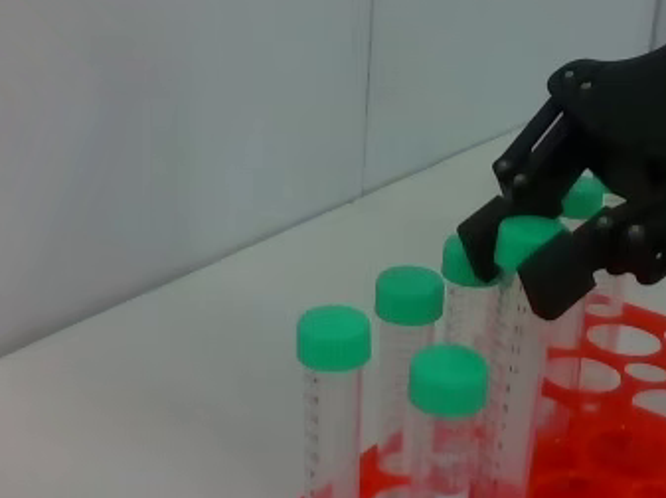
Q: In terms of distance to the camera, which is greater: the spot at pixel (263, 261) or the spot at pixel (56, 125)?
A: the spot at pixel (263, 261)
Q: In terms of distance to the camera, which is greater: the spot at pixel (530, 58) or the spot at pixel (153, 200)?
A: the spot at pixel (530, 58)
Q: In terms of distance to the camera, which is greater: the spot at pixel (182, 370) or the spot at pixel (467, 224)?
A: the spot at pixel (182, 370)
Q: how far apart the spot at pixel (467, 224) and the spot at pixel (263, 261)
A: 26.9 cm
Q: Estimate depth: the spot at pixel (161, 400).
A: 51.6 cm
Q: How far is the spot at pixel (530, 58) located from the spot at pixel (182, 370)?
A: 40.9 cm
